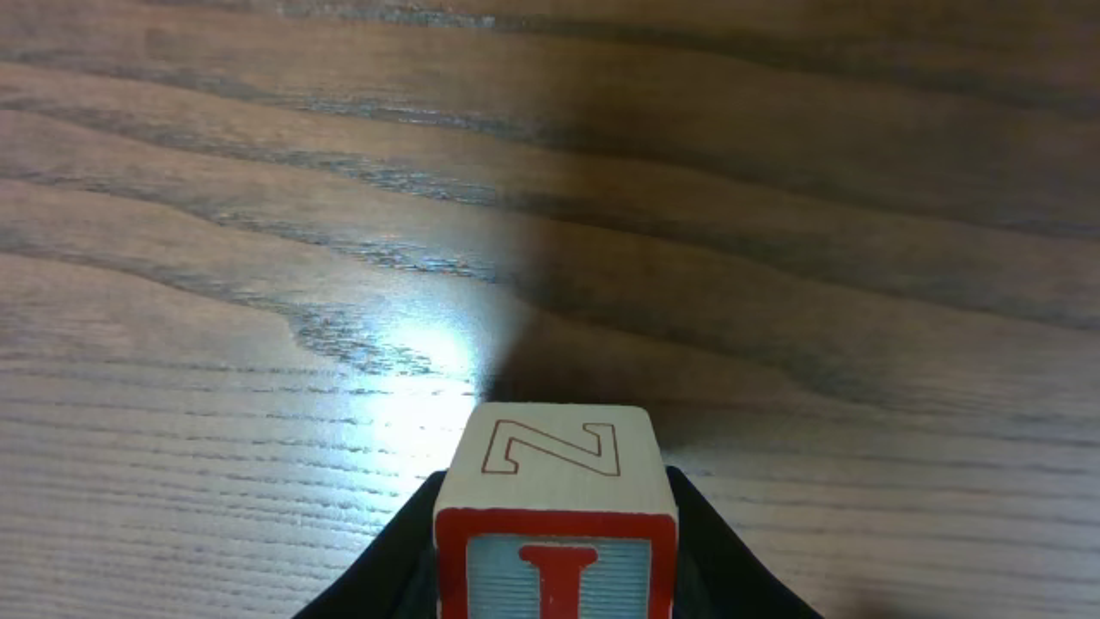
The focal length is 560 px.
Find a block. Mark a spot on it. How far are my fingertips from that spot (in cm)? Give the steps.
Where the fingertips would meet: at (543, 512), depth ≈ 9.5 cm
Block: at (556, 506), depth ≈ 6.9 cm
Ahead = object depth - fingertip depth = 6.9 - 9.5 = -2.6 cm
Right of the fingertips ≈ 0.2 cm
Down from the fingertips ≈ -1.0 cm
Total distance = sqrt(ahead^2 + right^2 + down^2) = sqrt((-2.6)^2 + 0.2^2 + (-1.0)^2) = 2.8 cm
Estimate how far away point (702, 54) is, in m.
0.09
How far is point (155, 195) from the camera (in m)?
0.10
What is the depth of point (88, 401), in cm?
11.5
